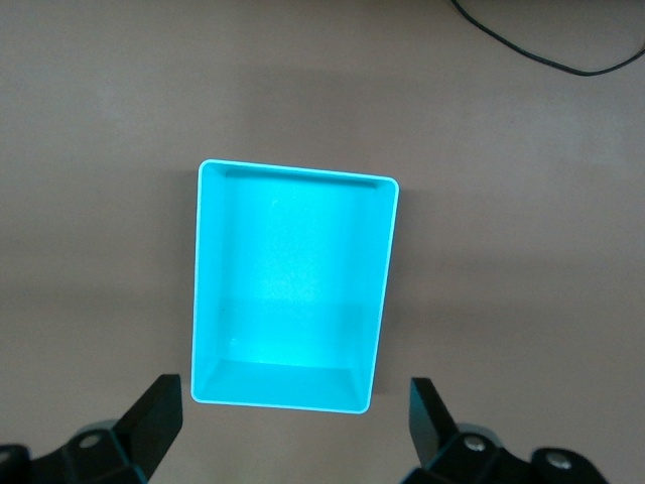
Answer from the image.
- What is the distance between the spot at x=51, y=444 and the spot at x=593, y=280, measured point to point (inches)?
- 35.7 in
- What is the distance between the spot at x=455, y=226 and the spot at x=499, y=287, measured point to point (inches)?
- 4.8 in
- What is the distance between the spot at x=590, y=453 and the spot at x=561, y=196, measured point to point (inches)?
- 17.7 in
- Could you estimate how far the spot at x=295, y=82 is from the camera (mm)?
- 537 mm
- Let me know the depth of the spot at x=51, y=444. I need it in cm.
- 63.0 cm
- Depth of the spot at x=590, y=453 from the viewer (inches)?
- 26.0 in
